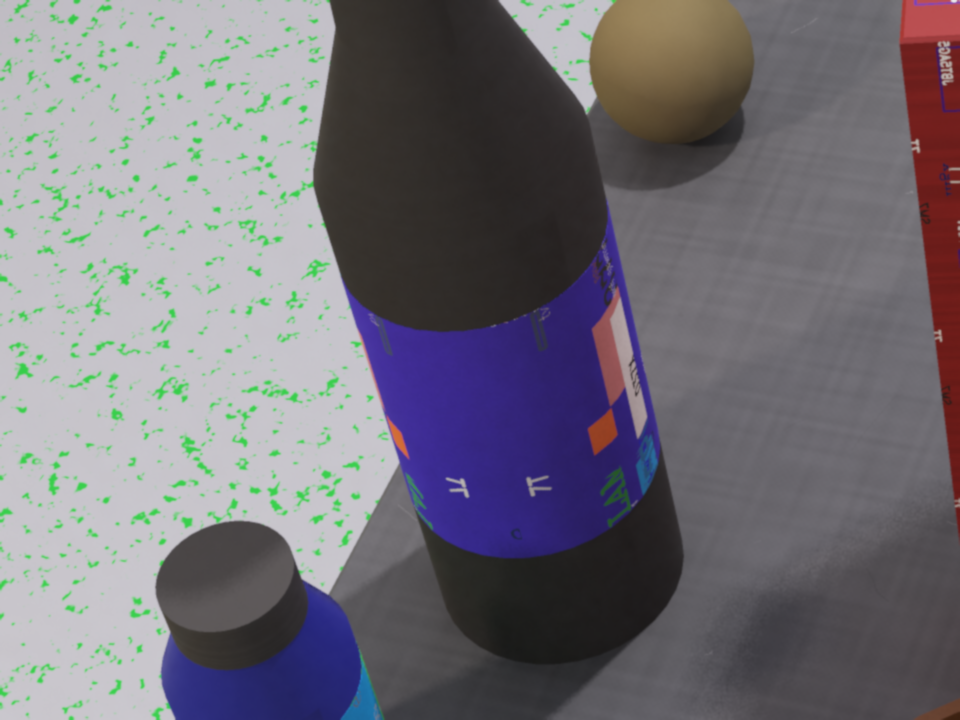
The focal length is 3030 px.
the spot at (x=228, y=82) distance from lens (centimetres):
188.1
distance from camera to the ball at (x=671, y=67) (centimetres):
80.2
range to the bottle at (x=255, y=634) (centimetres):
62.8
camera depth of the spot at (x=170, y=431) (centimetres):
168.2
